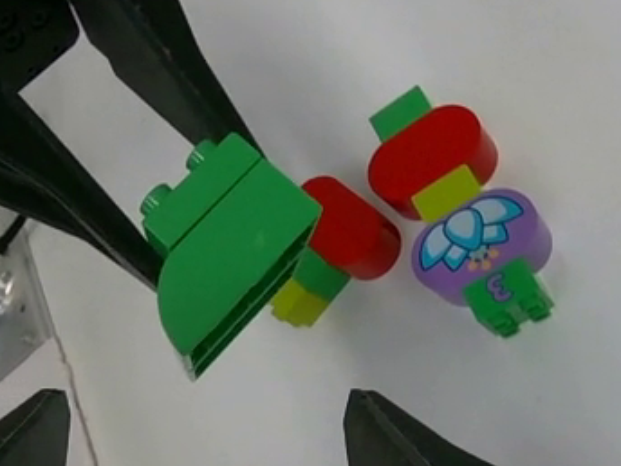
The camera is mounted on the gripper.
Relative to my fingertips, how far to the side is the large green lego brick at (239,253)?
right 0.8 cm
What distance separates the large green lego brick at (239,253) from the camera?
16.3 cm
